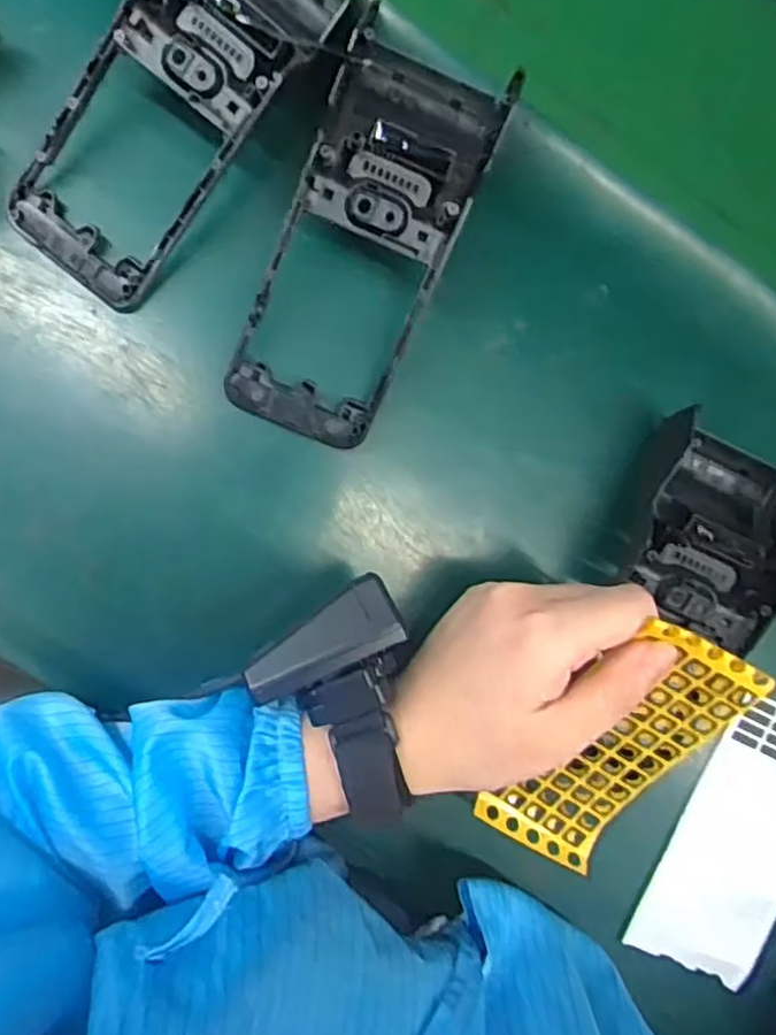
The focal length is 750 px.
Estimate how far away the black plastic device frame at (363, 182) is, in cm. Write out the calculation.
Opposite edges: (424, 64), (266, 422)
Real size ≈ 17.9 cm
Size in pixels = sqrt((424 - 266)^2 + (422 - 64)^2) = 391 px
Depth = focal length * real size / size in pixels = 750 * 17.9 / 391 = 34.3 cm
